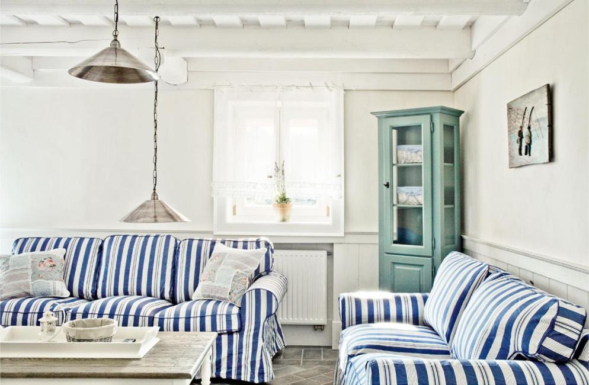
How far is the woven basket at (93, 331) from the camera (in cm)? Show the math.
Opposite edges: (62, 327), (117, 327)
Physical size: about 25.6 cm
Apparent size = 117 - 62 = 55 px
Focal length: about 480 px
Depth = focal length * physical size / apparent size = 480 * 25.6 / 55 = 223.4 cm
